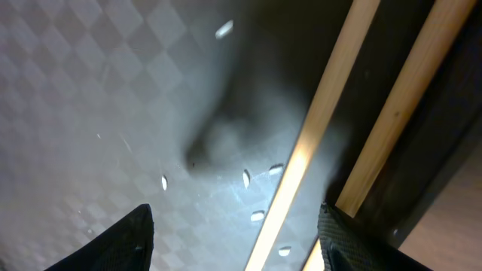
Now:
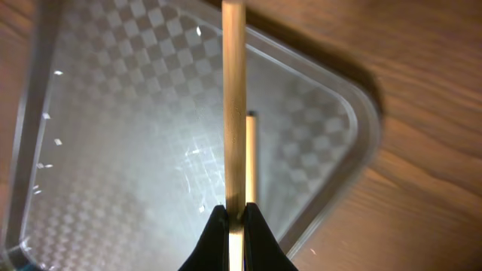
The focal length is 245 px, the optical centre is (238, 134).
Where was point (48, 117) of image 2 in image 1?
out of view
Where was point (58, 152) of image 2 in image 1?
[28, 146]
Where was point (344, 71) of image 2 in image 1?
out of view
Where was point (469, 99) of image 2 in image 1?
out of view
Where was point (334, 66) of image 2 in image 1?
out of view
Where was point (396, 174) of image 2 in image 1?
out of view
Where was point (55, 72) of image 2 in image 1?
out of view
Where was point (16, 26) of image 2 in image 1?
out of view
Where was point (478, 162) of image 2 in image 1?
out of view
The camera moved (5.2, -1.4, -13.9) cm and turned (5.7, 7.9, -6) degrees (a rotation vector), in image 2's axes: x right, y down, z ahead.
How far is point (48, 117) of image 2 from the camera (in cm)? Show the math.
Same point in image 1: out of view, so can't triangulate
Depth ~ 25.2 cm
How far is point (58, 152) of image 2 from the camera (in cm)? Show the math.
Same point in image 1: (28, 146)
Lens distortion: small
Corrected for the turn = (28, 146) rotated by (-5.7, -7.9, 6) degrees = (-42, 147)
Disparity in x = -42 - 58 = -100 px
Pixels from centre = -42 - 238 = -280 px
Depth = (focal length * move right - pixels from centre * move ahead) / disparity = (245 * 5.2 - (-280) * (-13.9)) / (-100) = (1274 - 3892) / (-100) = -2618 / (-100) = 26.2 cm
